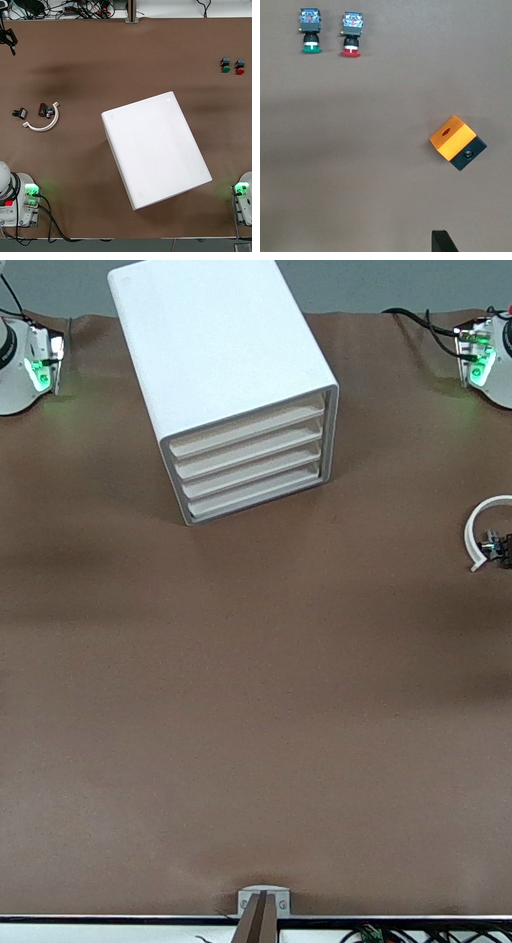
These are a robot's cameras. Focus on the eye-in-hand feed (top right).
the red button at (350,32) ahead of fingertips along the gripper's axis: 15.9 inches
